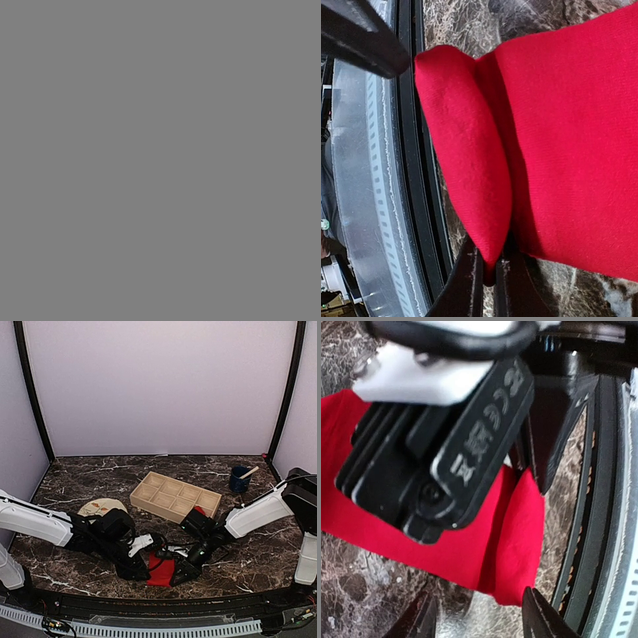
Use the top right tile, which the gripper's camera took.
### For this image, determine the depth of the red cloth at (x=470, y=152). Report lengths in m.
0.071m.

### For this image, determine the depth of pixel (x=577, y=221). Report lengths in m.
0.061m.

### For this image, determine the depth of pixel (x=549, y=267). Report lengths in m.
0.077m.

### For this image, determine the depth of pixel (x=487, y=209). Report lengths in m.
0.069m.

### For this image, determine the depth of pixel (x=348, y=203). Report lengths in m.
0.357m.

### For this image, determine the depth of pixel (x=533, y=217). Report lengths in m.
0.073m.

